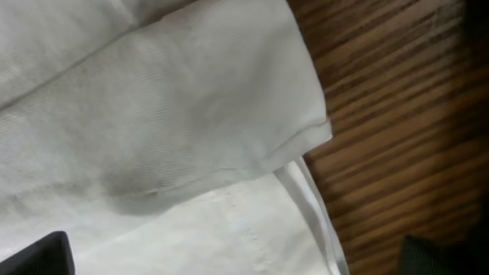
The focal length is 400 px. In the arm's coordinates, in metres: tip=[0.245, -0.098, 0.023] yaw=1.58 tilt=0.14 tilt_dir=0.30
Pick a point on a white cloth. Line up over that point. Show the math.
White cloth: pixel (68, 116)
Spot straight below the gripper: (240, 159)
Gap right in the picture ≈ -0.046 m
Gap up in the picture ≈ 0.022 m
Picture right, in the arm's axes = (cos(yaw), sin(yaw)) = (cos(1.58), sin(1.58)) = (-0.009, 1.000)
Picture up, in the arm's axes = (-sin(yaw), cos(yaw)) = (-1.000, -0.009)
Move = gap right × picture right + gap up × picture up = -0.046 × (-0.009, 1.000) + 0.022 × (-1.000, -0.009) = (-0.022, -0.046) m
New position = tip + move = (0.245, -0.098) + (-0.022, -0.046) = (0.223, -0.144) m
Distance to move = √((-0.022)² + (-0.046)²) = 0.051 m
Lined up before the move (within 0.02 m)? 0.051 ≥ 0.02, so no
